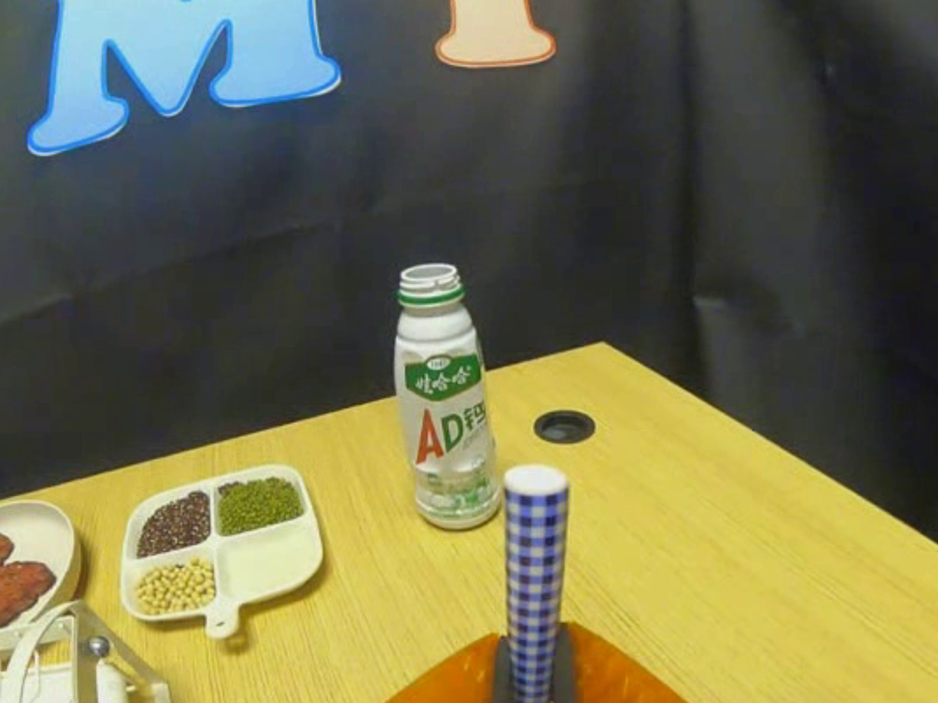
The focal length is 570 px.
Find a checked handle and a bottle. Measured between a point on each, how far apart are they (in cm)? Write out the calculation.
Checked handle: at (537, 568), depth ≈ 10.4 cm
Bottle: at (444, 398), depth ≈ 33.9 cm
Offset in the image plane ≈ 7.2 cm
Depth offset = 33.9 - 10.4 = 23.5 cm
Straight-line distance = √(offset in the image plane² + depth offset²) = √(7.2² + 23.5²) = 24.6 cm
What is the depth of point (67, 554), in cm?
30.9
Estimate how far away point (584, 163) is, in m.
0.715
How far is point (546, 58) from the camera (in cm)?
62.0
